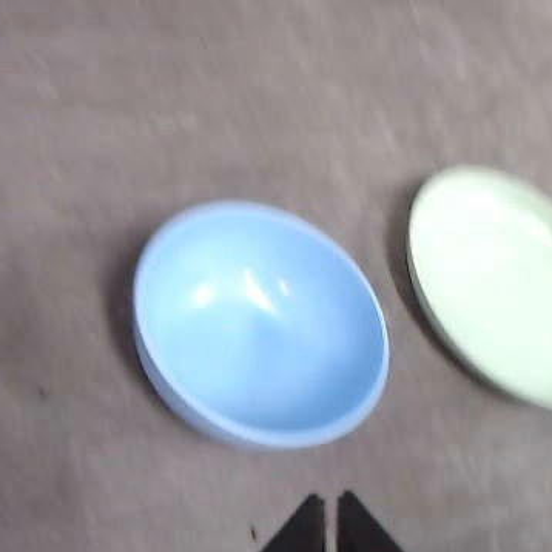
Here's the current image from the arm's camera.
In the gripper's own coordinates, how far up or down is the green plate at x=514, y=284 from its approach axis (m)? Move the gripper 0.073 m down.
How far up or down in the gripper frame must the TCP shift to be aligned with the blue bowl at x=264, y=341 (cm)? You'd move 6.7 cm down.
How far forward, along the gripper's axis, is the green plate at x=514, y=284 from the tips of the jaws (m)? Roughly 0.417 m ahead of the tips.
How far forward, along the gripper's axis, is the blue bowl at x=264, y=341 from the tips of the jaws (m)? Roughly 0.272 m ahead of the tips.
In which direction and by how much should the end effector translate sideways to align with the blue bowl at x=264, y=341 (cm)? 4.0 cm to the left.
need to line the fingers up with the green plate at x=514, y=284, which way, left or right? Looks like right.
